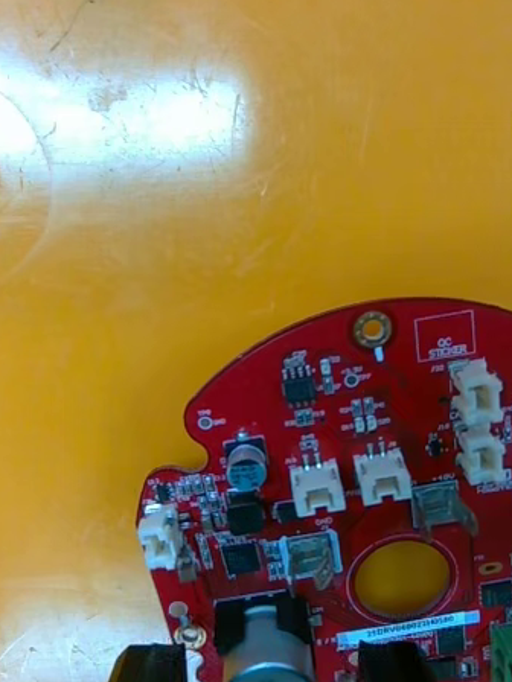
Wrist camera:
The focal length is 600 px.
I want to know how far the round red circuit board at (384, 516) is from the camera. No need to be exact.
11 centimeters.

Give an estimate of the distance between the round red circuit board at (384, 516) and the point at (54, 325). No need to be exact.
7 centimeters.

How far away does the point at (128, 134) sit from the point where this was shot? No need to be exact.
10 centimeters.

Under 6 centimeters from the camera, the point at (168, 96)? (Y/N)
N.

